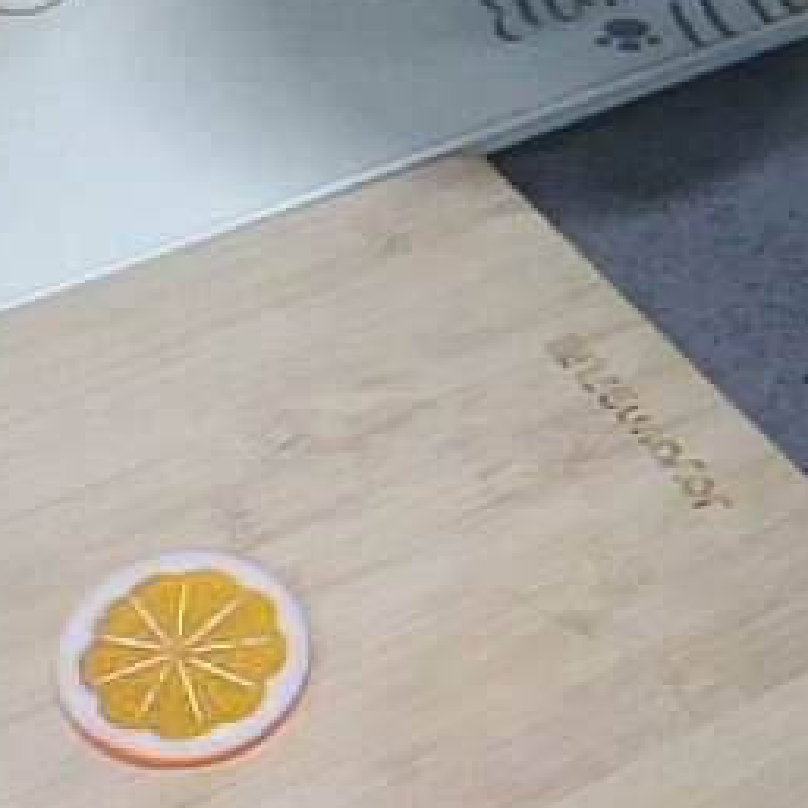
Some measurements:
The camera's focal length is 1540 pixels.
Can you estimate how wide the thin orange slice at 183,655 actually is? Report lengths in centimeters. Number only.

5.6

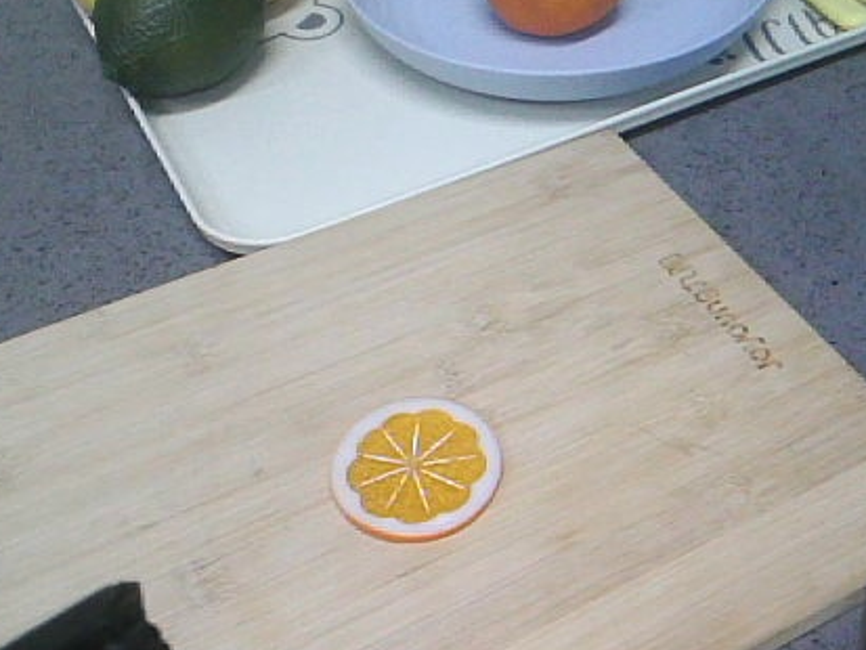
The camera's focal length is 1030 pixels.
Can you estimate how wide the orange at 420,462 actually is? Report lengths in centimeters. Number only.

5.6

